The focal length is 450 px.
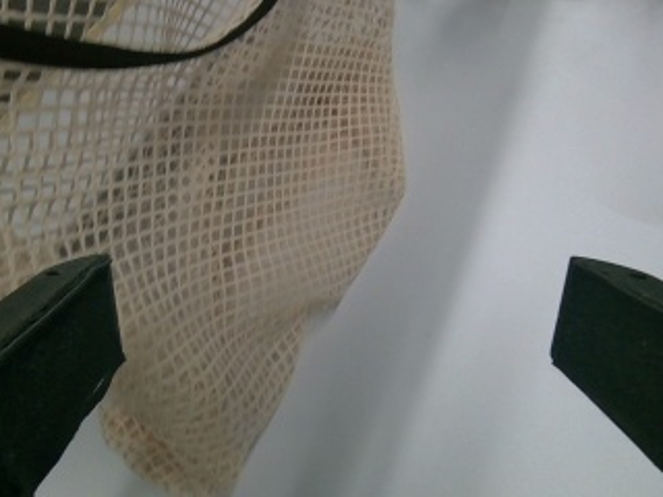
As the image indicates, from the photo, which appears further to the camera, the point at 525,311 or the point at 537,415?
the point at 525,311

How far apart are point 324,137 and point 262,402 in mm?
153

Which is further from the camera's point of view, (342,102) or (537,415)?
(342,102)

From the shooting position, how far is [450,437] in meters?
0.191

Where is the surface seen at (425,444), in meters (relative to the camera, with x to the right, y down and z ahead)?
(0.039, 0.082, 0.191)

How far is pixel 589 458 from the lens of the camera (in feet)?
0.597

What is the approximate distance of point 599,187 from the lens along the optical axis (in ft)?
0.798

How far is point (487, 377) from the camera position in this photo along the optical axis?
20.2 cm

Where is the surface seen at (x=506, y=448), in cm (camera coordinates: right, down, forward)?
(7.0, 8.1, 18.7)

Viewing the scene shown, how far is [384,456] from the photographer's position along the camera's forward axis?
0.190 m

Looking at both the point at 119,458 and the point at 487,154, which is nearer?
the point at 119,458

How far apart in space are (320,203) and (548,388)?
14.0 cm

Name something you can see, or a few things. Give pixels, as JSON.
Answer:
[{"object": "mesh bag", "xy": [197, 208]}]

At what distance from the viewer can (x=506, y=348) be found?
0.207 m

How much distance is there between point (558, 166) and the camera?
253 mm

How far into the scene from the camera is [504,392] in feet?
0.650

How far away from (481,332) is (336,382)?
0.231 feet

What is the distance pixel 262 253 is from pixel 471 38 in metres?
0.218
